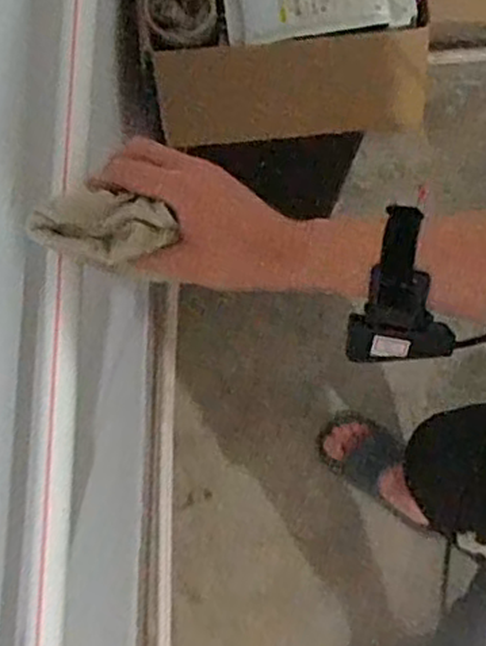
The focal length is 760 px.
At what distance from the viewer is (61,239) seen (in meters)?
0.501

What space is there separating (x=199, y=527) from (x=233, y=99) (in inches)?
30.95

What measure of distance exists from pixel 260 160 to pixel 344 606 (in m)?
0.832

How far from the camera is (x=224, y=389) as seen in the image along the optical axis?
4.785 ft

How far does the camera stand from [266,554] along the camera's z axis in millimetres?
1400

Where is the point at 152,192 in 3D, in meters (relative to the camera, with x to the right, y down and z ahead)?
(-0.058, -0.084, 0.490)

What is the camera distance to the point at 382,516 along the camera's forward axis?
4.617 feet

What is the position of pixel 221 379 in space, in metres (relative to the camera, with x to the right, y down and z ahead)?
(-0.041, 0.105, 1.460)

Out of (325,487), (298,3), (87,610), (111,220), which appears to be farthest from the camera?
(325,487)

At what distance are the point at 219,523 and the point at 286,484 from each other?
14.1cm

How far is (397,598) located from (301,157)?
82.4 centimetres

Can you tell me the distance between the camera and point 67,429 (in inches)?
20.87

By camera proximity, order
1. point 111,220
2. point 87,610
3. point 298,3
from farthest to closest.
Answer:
point 87,610 → point 298,3 → point 111,220

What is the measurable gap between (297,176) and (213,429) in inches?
23.18

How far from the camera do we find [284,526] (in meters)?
1.418

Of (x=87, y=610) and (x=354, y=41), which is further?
(x=87, y=610)

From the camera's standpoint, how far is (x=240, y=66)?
926mm

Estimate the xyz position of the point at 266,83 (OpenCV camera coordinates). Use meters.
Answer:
(0.029, -0.302, 0.943)

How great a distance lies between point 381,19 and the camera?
2.968 feet

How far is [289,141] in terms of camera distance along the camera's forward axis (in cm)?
99.7

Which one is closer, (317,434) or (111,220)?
(111,220)

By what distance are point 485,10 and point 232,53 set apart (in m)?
0.731

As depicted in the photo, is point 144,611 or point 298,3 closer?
point 298,3
